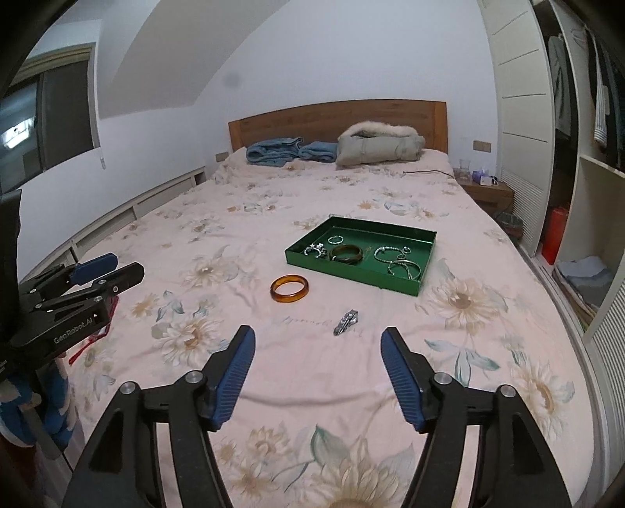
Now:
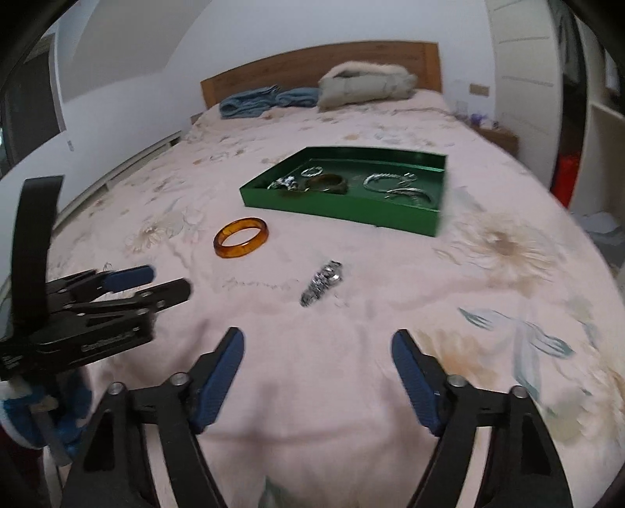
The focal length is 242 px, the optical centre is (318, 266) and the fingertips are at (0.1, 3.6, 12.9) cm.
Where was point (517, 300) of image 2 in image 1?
[463, 336]
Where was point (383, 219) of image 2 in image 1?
[385, 284]
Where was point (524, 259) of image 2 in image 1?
[475, 311]
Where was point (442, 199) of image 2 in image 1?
[427, 269]
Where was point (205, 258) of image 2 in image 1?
[265, 301]
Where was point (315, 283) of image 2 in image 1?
[342, 323]
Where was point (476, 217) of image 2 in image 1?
[448, 282]
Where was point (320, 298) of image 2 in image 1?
[345, 331]
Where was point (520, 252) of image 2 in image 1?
[473, 306]
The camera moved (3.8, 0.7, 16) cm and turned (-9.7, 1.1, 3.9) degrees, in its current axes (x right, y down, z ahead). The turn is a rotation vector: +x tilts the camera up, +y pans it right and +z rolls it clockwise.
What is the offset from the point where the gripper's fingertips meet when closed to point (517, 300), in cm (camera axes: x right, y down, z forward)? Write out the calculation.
Same point in image 1: (463, 336)
Lens distortion: too large to triangulate
Depth by eye ≈ 16.2 cm
Right of the camera ≈ 18.1 cm
Down from the camera ≈ 3.1 cm
Offset = (right, down, depth) - fingertips = (18.1, 3.1, 16.2) - (0.1, 3.6, 12.9) = (18.0, -0.5, 3.3) cm
Between the fingers? no
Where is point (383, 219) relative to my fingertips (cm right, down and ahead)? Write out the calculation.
Same point in image 1: (385, 284)
Lens distortion: too large to triangulate
Depth by eye ≈ 27.3 cm
Right of the camera ≈ 7.7 cm
Down from the camera ≈ -5.5 cm
Offset = (right, down, depth) - fingertips = (7.7, -5.5, 27.3) - (0.1, 3.6, 12.9) = (7.6, -9.1, 14.4) cm
Between the fingers? no
